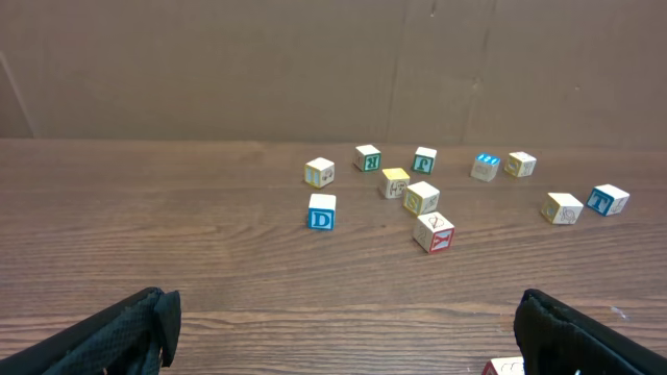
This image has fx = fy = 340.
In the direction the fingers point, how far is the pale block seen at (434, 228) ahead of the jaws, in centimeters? 23.2 cm
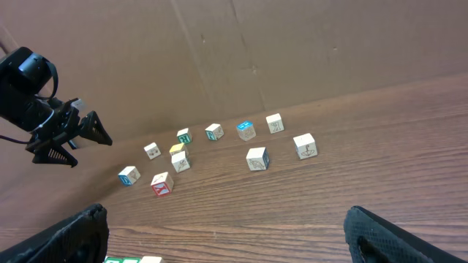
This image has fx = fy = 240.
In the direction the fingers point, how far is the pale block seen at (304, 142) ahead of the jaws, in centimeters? 28.1 cm
